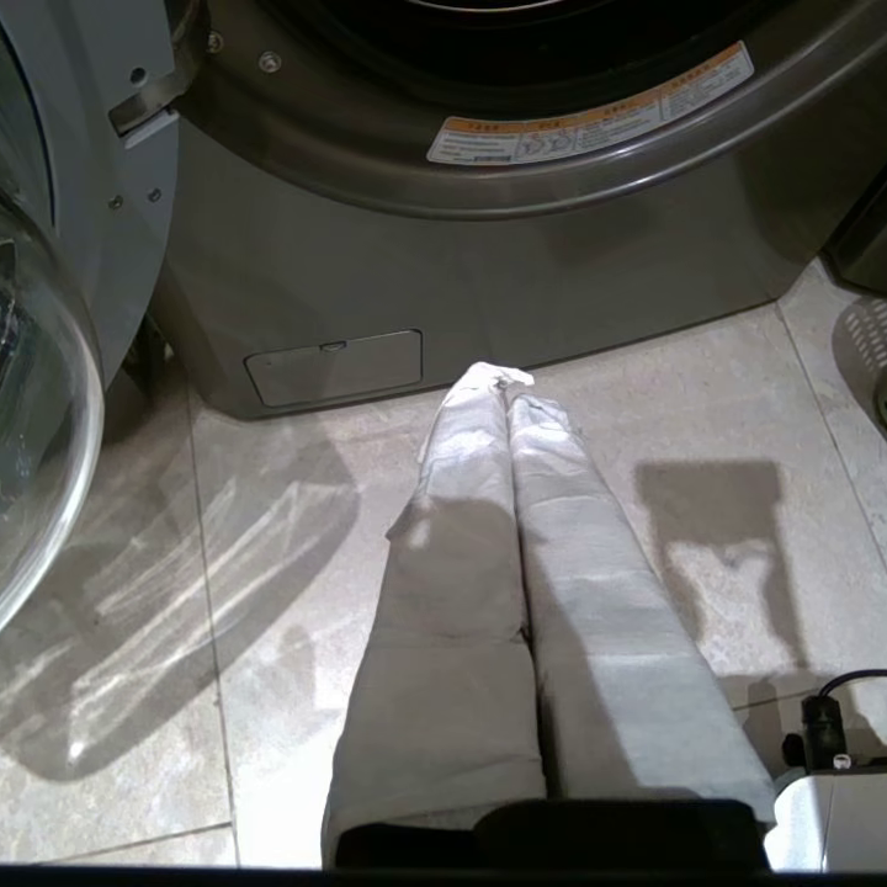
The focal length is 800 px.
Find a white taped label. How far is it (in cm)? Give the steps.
Location: (476, 143)
Edge pixels: (427, 158), (751, 74)
Size in the image = √((751 − 427)² + (158 − 74)²) = 335 px
Physical size ≈ 23.7 cm
Depth = focal length × physical size / size in the image = 800 × 23.7 / 335 = 56.6 cm
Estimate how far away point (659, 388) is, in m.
0.85
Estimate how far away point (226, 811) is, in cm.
69.9
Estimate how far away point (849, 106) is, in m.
0.59
